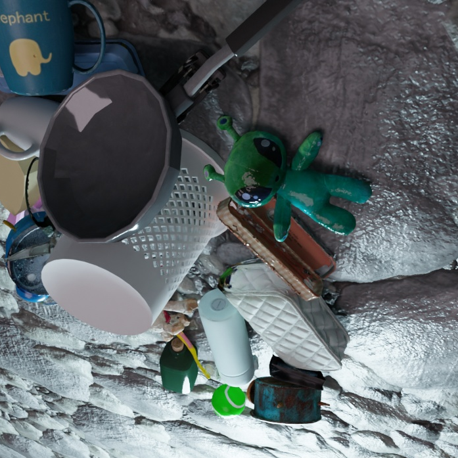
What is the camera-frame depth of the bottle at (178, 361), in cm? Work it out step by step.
Edges: (177, 336), (177, 392)
Actual size across the line of sight ≈ 10.1 cm
Size in pixels = 392 - 336 = 56 px
Focal length ≈ 600 px
Depth = focal length × actual size / size in pixels = 600 × 10.1 / 56 = 108.2 cm
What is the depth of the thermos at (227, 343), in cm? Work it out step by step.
Edges: (213, 289), (243, 386)
Actual size across the line of sight ≈ 16.6 cm
Size in pixels = √((243 - 213)² + (386 - 289)²) = 102 px
Depth = focal length × actual size / size in pixels = 600 × 16.6 / 102 = 97.6 cm
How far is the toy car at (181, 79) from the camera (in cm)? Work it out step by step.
Edges: (175, 119), (225, 71)
Actual size across the line of sight ≈ 7.4 cm
Size in pixels = √((225 - 175)² + (119 - 71)²) = 69 px
Depth = focal length × actual size / size in pixels = 600 × 7.4 / 69 = 64.3 cm
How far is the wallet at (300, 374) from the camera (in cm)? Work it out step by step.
Edges: (269, 365), (323, 384)
Actual size across the line of sight ≈ 9.4 cm
Size in pixels = √((323 - 269)² + (384 - 365)²) = 57 px
Depth = focal length × actual size / size in pixels = 600 × 9.4 / 57 = 98.9 cm
